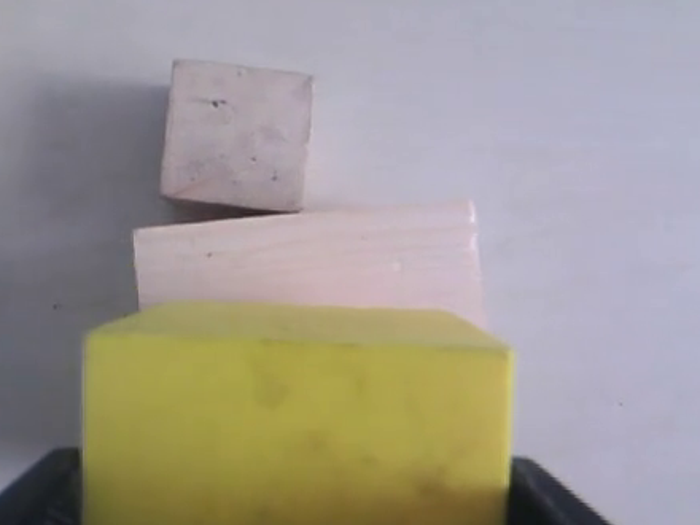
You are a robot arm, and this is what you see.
With one ping from a sonar on the camera, would it pick up the echo off the yellow cube seen at 296,465 before the one off the layered plywood cube seen at 239,121? yes
In OpenGL-style texture coordinates with v = 0 at the bottom of the image, which has the greater v, the yellow cube seen at 296,465 or the layered plywood cube seen at 239,121? the layered plywood cube
Rejecting the object shown lower in the frame, which of the layered plywood cube seen at 239,121 or the yellow cube seen at 296,465 would be chosen? the layered plywood cube
